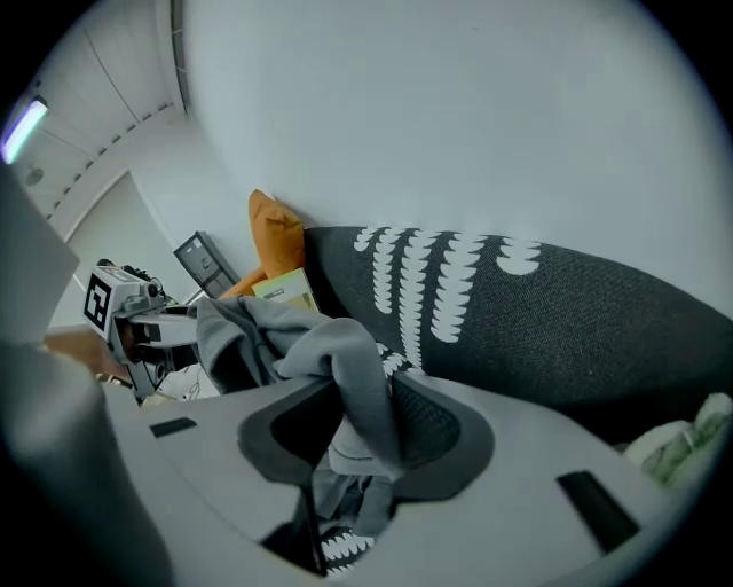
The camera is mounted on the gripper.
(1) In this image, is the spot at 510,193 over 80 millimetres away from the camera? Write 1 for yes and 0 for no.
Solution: 1
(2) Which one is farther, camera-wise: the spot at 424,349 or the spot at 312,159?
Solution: The spot at 312,159.
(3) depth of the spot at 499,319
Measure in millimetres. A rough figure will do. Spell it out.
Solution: One hundred eighty-two millimetres.
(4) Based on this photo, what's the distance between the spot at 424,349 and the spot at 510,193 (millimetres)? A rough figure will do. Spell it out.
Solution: Two hundred eighty-one millimetres.
